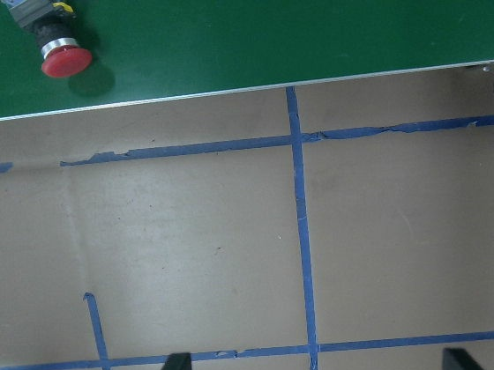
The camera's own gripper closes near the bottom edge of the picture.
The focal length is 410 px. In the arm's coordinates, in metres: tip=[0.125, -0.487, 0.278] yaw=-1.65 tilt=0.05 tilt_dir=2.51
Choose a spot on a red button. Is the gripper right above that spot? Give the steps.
Red button: at (65, 62)
Spot straight below the gripper: (303, 224)
Error right in the image ≈ -0.188 m
Error up in the image ≈ 0.153 m
Image right, in the arm's axes = (cos(yaw), sin(yaw)) = (cos(-1.65), sin(-1.65)) = (-0.079, -0.997)
Image up, in the arm's axes = (-sin(yaw), cos(yaw)) = (0.997, -0.079)
Move = error right × image right + error up × image up = -0.188 × (-0.079, -0.997) + 0.153 × (0.997, -0.079) = (0.167, 0.175) m
Target = tip + move = (0.125, -0.487) + (0.167, 0.175) = (0.292, -0.312) m
Length of the move = √(0.167² + 0.175²) = 0.242 m
Lined up (within 0.02 m)? 0.242 ≥ 0.02, so no
